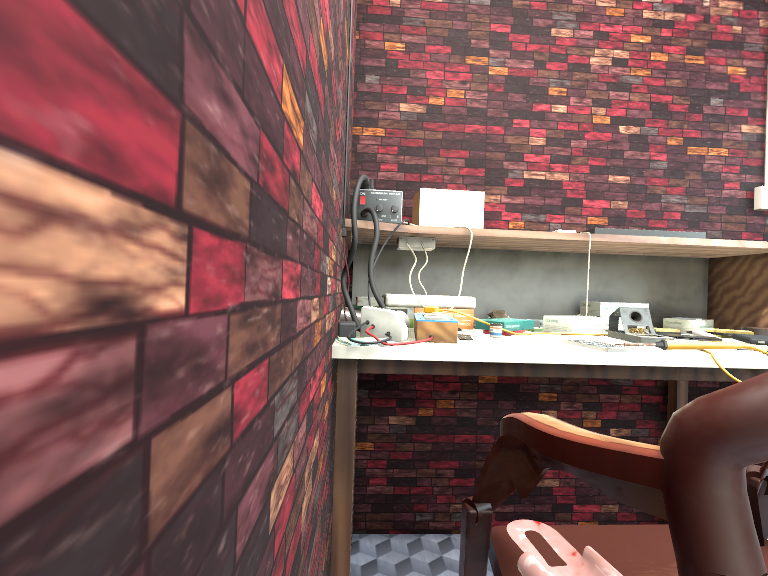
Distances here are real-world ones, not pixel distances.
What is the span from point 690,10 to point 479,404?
1.674 m

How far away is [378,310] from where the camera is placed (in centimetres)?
82.1

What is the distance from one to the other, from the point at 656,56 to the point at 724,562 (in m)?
1.744

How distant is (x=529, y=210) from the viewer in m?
1.383

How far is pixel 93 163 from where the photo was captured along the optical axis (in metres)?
0.077

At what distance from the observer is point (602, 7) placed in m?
1.403

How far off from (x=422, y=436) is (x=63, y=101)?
142.1cm

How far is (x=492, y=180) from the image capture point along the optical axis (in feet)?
4.515

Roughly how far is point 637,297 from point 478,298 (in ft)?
1.946

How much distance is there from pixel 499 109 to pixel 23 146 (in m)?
1.536

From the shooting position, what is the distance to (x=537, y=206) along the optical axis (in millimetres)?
1385

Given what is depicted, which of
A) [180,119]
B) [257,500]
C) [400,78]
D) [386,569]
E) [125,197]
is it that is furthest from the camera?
[400,78]

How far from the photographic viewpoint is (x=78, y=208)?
7.4 cm

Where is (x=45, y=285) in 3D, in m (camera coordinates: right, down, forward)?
(-0.060, 0.000, 0.067)

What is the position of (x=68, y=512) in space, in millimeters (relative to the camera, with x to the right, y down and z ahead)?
(-62, 44, 74)

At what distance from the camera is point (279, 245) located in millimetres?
250

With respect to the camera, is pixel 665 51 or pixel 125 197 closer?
pixel 125 197

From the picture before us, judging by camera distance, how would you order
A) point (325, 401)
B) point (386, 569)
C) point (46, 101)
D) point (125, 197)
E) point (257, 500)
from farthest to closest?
point (386, 569) > point (325, 401) > point (257, 500) > point (125, 197) > point (46, 101)

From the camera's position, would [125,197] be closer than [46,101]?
No

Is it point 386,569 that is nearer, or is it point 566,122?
point 386,569

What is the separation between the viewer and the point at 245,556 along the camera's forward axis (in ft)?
0.645

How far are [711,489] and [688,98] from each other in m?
1.690

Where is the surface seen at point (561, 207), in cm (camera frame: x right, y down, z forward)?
(65.3, -29.6, 139.0)
